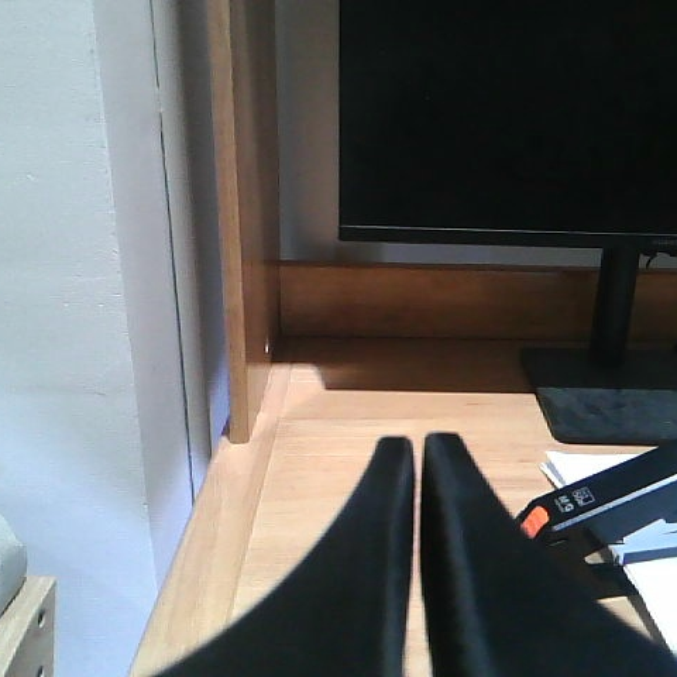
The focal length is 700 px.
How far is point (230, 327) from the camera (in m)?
0.51
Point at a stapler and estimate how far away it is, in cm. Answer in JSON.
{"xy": [645, 508], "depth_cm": 40.3}
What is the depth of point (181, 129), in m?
0.56
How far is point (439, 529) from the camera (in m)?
0.09
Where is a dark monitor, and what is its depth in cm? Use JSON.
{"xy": [632, 127], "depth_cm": 54.0}
